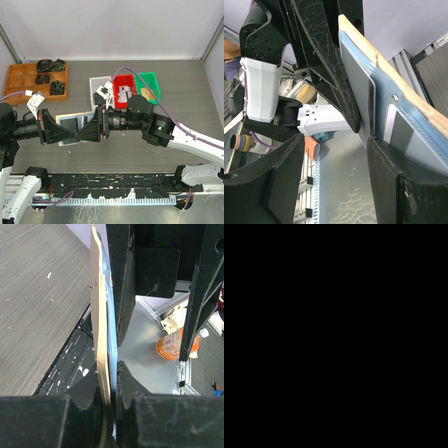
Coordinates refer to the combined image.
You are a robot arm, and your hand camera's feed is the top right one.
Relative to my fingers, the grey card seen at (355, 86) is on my right.
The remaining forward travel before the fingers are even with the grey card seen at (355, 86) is 2.4 centimeters.
